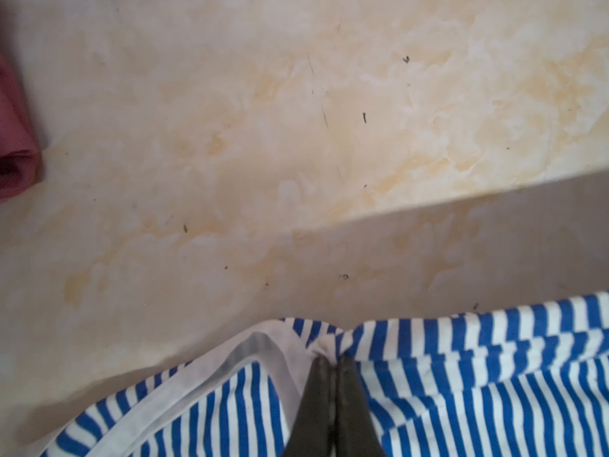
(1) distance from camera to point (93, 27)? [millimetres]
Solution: Approx. 185 millimetres
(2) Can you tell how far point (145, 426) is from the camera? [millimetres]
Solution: Approx. 136 millimetres
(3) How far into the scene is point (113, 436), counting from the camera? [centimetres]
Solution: Approx. 13.7 centimetres
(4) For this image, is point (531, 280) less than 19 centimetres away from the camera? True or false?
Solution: True
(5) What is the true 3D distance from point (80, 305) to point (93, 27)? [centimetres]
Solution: Approx. 16.9 centimetres
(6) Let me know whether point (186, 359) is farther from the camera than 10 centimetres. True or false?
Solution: True
